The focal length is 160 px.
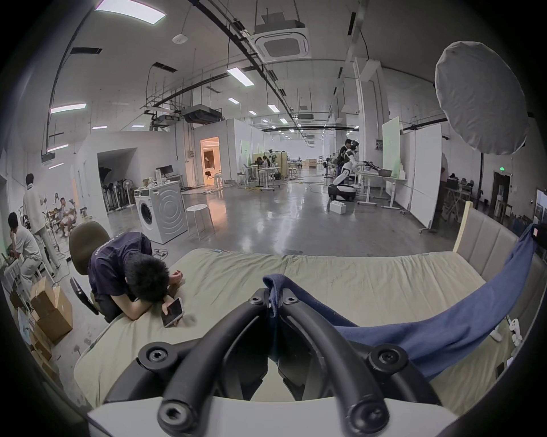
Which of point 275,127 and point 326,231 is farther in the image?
point 275,127

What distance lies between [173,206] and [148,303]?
76.48 inches

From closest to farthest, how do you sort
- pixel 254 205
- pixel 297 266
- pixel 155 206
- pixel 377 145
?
pixel 297 266
pixel 155 206
pixel 254 205
pixel 377 145

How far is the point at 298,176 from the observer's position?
6.542 metres

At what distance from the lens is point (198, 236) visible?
2233mm

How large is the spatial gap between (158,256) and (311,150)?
6.390m

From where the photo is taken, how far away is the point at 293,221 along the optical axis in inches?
108.12

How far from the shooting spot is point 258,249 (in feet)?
6.352

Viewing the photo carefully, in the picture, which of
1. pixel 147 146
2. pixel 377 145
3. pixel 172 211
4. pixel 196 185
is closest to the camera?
pixel 172 211

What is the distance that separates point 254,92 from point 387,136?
5329 millimetres

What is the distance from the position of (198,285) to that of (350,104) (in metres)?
7.440

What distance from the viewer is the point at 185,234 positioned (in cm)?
230.8

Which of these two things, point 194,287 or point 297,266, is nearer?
point 194,287

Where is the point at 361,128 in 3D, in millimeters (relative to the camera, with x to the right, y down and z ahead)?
(3123, -3226, 4624)

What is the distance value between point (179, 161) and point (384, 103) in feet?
28.128

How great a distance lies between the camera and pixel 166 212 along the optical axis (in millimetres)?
2029

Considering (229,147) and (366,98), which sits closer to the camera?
(366,98)

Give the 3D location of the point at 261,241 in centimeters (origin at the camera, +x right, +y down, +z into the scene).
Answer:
(-16.8, 30.0, 212.3)

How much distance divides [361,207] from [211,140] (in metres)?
6.730

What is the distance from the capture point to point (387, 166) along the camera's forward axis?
3.290 m

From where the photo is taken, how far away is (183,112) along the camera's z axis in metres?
4.906

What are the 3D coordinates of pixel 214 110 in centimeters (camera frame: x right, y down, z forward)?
(-249.3, -458.6, 552.6)

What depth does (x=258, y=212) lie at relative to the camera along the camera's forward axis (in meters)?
3.284
